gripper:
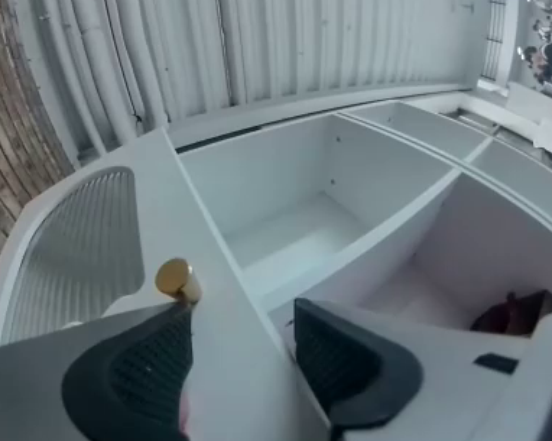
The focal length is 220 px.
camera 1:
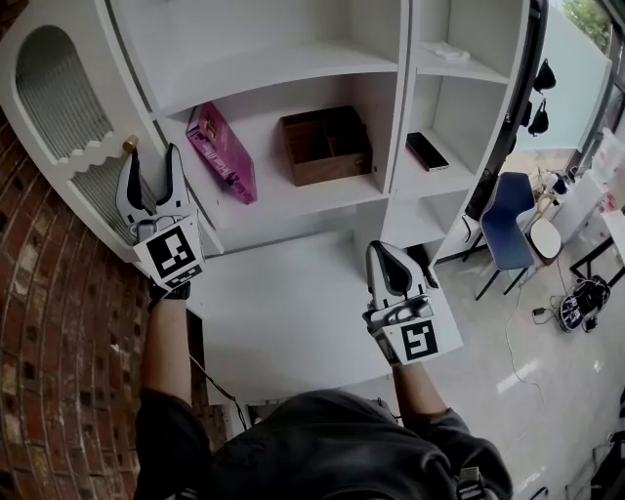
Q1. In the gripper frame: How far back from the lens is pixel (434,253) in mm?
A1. Maybe 410 millimeters.

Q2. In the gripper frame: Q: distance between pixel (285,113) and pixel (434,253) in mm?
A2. I get 1242 millimeters.

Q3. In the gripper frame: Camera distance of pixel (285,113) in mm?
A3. 1344 millimeters.

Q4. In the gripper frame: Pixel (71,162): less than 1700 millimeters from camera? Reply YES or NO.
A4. YES

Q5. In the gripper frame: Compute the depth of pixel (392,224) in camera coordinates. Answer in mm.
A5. Somewhere near 223 millimeters.

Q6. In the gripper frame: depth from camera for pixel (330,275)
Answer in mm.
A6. Depth: 184 millimeters.

